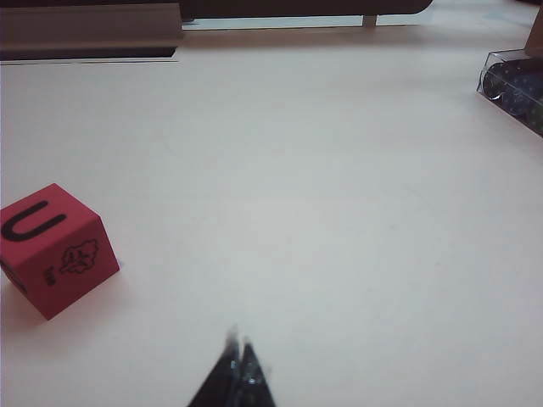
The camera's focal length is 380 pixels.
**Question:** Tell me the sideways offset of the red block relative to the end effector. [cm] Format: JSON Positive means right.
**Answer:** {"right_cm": -12}

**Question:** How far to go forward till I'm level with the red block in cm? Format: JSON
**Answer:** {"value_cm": 11}

